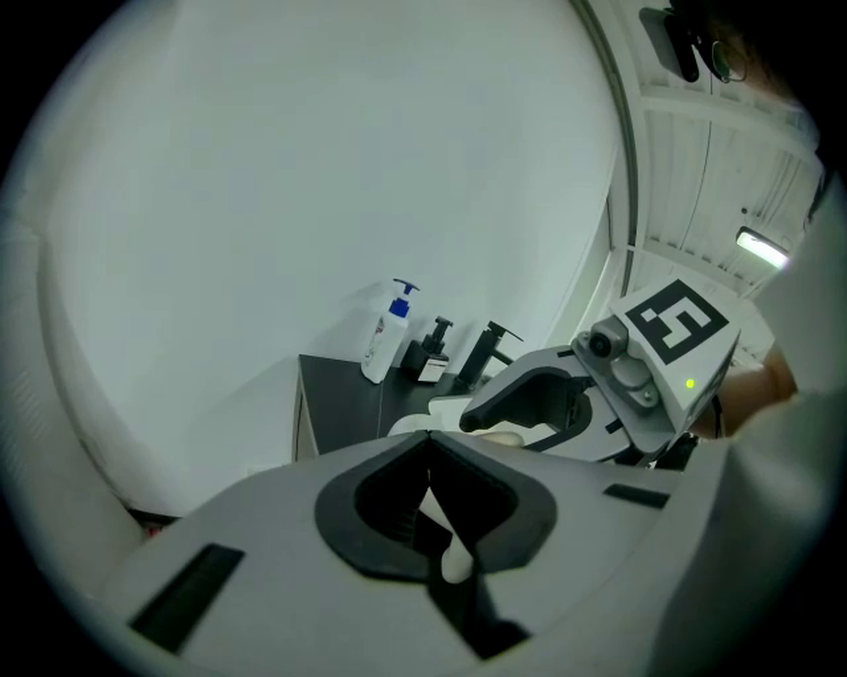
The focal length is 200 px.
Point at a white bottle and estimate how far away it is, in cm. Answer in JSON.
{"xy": [392, 325], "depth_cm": 30.1}
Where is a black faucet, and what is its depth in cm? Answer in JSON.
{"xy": [483, 351], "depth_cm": 49.2}
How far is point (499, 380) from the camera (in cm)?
16.1
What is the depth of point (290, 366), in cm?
29.5
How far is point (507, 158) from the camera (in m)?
0.34
